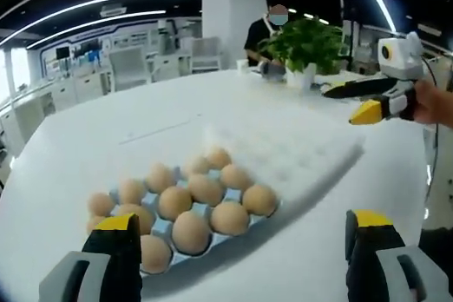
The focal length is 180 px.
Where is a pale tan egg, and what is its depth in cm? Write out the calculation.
Pixel: (207, 191)
Endpoints: (187, 184), (222, 195)
Size in the image = √((222 − 187)² + (195 − 184)²) = 37 px
Real size ≈ 4.4 cm
Depth = focal length × real size / size in the image = 180 × 4.4 / 37 = 21.4 cm
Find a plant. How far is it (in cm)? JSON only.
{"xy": [307, 41], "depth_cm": 65.6}
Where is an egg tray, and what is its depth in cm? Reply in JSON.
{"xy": [162, 226], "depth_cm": 16.7}
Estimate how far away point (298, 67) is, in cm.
70.5
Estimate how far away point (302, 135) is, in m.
0.37
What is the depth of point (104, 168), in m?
0.30
